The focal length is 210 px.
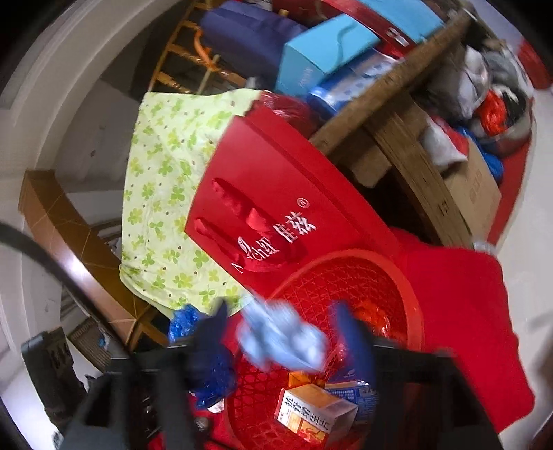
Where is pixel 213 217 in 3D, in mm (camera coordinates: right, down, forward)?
(-121, -48, 368)

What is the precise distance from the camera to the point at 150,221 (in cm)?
115.3

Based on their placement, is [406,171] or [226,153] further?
[406,171]

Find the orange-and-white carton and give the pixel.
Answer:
(315, 412)

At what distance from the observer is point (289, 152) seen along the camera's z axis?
0.235m

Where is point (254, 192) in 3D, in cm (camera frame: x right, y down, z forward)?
(-3.5, -7.1, 28.4)

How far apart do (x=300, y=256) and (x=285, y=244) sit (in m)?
0.031

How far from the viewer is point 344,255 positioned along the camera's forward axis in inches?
8.91

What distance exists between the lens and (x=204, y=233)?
39.2 cm

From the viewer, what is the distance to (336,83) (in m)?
0.351

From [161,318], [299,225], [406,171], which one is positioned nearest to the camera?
[299,225]

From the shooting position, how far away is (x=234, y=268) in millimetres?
481

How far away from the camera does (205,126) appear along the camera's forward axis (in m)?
0.652

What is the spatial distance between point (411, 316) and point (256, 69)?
2.276ft

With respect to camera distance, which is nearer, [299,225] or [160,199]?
[299,225]

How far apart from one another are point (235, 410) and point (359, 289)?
21.3 cm

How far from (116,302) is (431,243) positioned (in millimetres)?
1629

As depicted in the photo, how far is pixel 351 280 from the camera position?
245 mm
